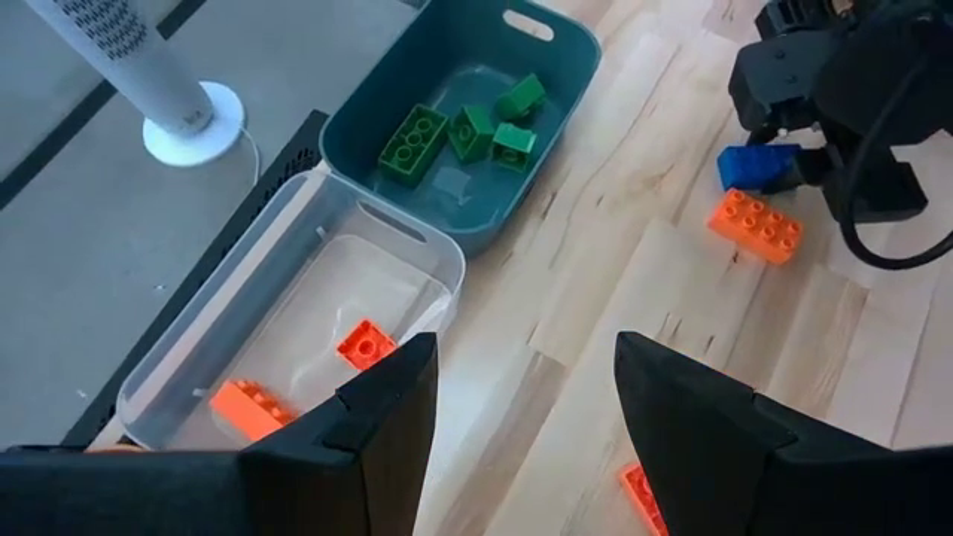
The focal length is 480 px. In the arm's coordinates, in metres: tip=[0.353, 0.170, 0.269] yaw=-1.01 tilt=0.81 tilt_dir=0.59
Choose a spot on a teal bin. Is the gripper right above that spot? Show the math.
Teal bin: at (390, 93)
Going straight down, the gripper lands at: (510, 463)
Error right in the picture ≈ -0.090 m
Error up in the picture ≈ 0.272 m
Picture right, in the arm's axes = (cos(yaw), sin(yaw)) = (cos(-1.01), sin(-1.01)) = (0.532, -0.847)
Picture up, in the arm's axes = (-sin(yaw), cos(yaw)) = (0.847, 0.532)
Move = error right × picture right + error up × picture up = -0.090 × (0.532, -0.847) + 0.272 × (0.847, 0.532) = (0.183, 0.221) m
Goal = tip + move = (0.353, 0.170) + (0.183, 0.221) = (0.536, 0.391) m
Length of the move = √(0.183² + 0.221²) = 0.287 m
Lined up (within 0.02 m)? 0.287 ≥ 0.02, so no
